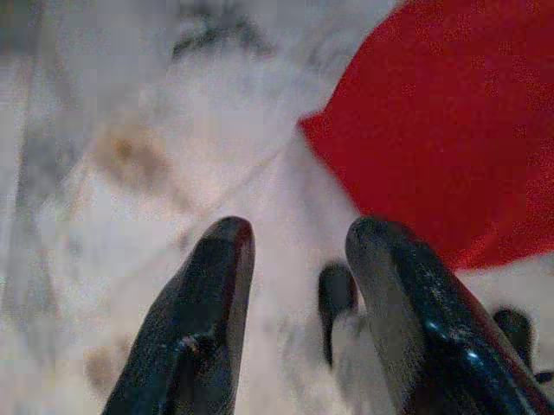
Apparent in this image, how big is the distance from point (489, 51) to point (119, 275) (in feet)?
2.168

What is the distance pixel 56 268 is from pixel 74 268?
3.7 cm

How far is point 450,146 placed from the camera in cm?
39.6

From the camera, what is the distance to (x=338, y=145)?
55.3 cm

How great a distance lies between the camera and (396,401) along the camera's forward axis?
7.3 cm

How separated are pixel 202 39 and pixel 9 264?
1.884ft

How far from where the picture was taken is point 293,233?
2.086 feet

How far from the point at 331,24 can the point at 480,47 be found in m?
0.378

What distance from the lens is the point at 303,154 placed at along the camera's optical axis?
64.2 cm

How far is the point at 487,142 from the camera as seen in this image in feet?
1.187

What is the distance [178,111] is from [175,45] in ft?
0.452

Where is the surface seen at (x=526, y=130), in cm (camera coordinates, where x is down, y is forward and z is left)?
(-7.1, 33.2, -23.7)

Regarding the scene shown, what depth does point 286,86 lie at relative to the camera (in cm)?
65.1

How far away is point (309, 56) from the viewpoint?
25.64 inches

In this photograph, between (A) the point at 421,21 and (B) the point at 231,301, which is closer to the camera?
(B) the point at 231,301

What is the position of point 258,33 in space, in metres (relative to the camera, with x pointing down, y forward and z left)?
(-0.326, 0.660, 0.039)

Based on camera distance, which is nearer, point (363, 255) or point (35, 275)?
point (363, 255)

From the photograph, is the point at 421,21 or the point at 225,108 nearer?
the point at 421,21

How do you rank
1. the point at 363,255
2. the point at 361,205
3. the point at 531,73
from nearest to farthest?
the point at 363,255
the point at 531,73
the point at 361,205

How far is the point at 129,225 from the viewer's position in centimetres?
66.0

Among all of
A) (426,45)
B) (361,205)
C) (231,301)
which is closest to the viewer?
(231,301)

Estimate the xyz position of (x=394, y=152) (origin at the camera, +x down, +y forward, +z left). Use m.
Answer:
(-0.070, 0.463, -0.153)

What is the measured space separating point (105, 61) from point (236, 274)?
815mm
